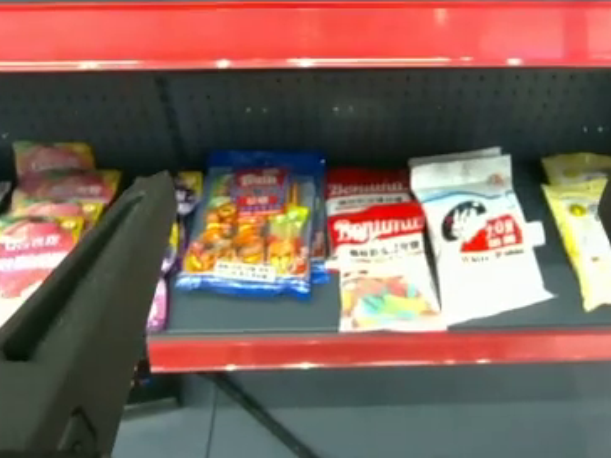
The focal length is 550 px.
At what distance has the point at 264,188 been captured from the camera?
744mm

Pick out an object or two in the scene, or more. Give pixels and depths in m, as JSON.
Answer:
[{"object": "snack bags", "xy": [368, 245], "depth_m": 0.666}]

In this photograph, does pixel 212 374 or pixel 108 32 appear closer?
pixel 108 32

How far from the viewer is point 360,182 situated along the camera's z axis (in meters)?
0.78

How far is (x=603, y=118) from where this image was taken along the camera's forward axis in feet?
2.43

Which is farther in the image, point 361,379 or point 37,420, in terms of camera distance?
point 361,379

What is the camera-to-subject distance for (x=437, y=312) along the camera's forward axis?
637 mm

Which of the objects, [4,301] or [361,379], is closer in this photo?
[4,301]

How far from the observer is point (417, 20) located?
328 millimetres

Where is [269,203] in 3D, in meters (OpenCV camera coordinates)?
(-0.046, -0.033, 0.727)

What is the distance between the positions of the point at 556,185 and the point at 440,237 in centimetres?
21.4

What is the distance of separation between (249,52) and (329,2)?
0.189ft

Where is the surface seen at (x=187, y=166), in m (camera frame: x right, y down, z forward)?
(-0.173, -0.092, 0.830)

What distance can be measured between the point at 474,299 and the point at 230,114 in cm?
40.2

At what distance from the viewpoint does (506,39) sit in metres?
0.33

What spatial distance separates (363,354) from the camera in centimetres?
64.9

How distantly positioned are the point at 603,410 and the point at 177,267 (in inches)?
30.80

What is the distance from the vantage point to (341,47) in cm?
33.5
